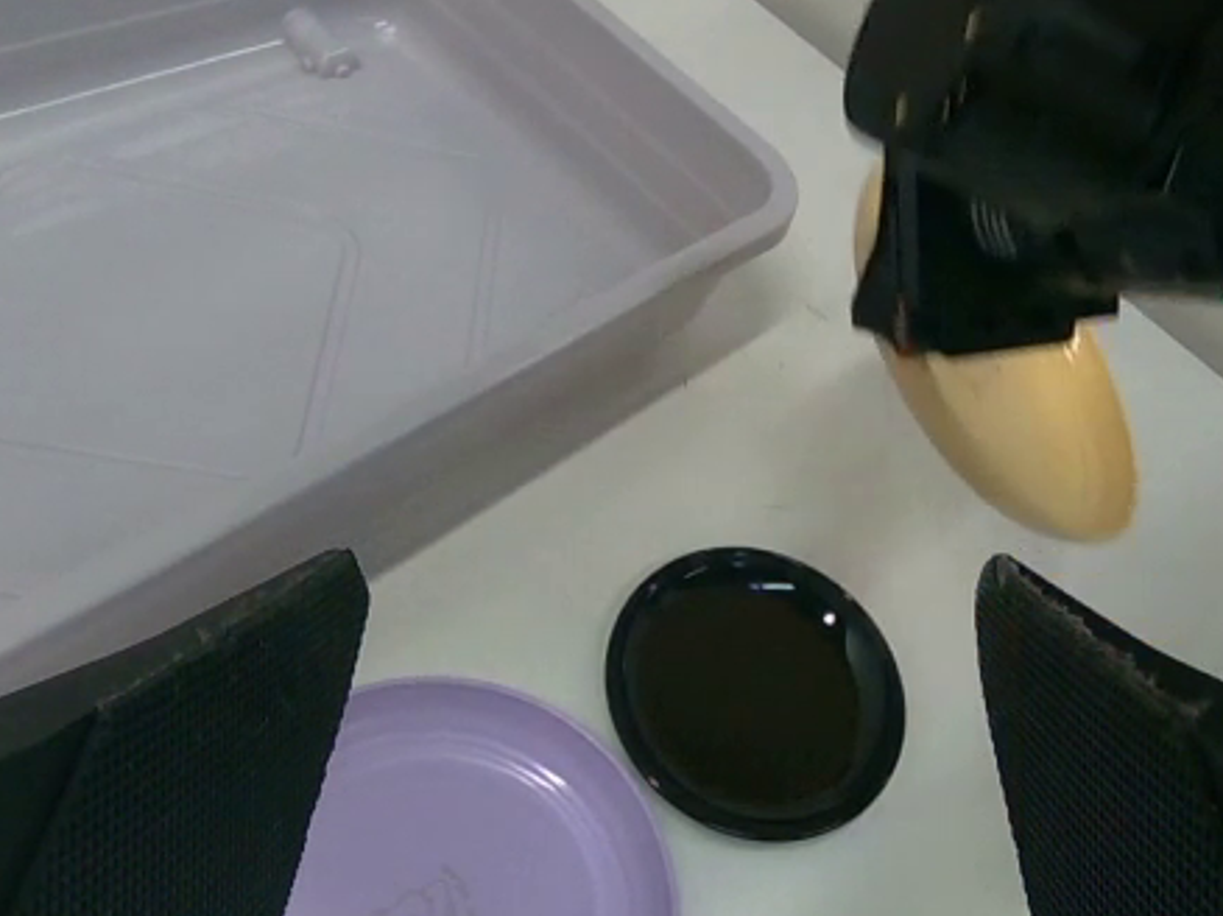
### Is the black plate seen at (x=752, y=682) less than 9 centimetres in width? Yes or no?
No

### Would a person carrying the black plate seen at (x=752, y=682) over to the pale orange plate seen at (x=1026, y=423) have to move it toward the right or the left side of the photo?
Right

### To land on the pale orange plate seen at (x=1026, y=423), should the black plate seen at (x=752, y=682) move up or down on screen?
Up

